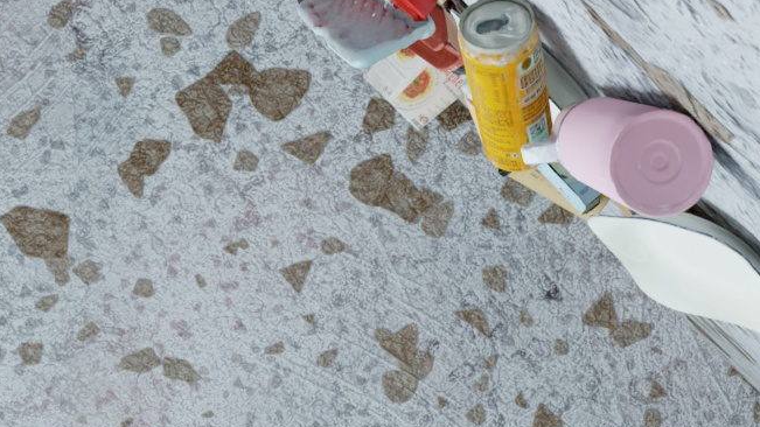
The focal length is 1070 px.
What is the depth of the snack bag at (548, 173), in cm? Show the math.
Edges: (458, 97), (592, 214)
True span across the view ≈ 18.6 cm
Span in the image = sqrt((592 - 458)^2 + (214 - 97)^2) = 178 px
Distance from the camera = focal length * true span / span in the image = 1070 * 18.6 / 178 = 111.8 cm
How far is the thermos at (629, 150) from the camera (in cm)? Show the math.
Edges: (556, 117), (708, 185)
True span across the view ≈ 11.2 cm
Span in the image = sqrt((708 - 556)^2 + (185 - 117)^2) = 167 px
Distance from the camera = focal length * true span / span in the image = 1070 * 11.2 / 167 = 71.8 cm
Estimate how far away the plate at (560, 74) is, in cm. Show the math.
Edges: (450, 14), (586, 98)
True span across the view ≈ 13.8 cm
Span in the image = sqrt((586 - 450)^2 + (98 - 14)^2) = 160 px
Distance from the camera = focal length * true span / span in the image = 1070 * 13.8 / 160 = 92.3 cm
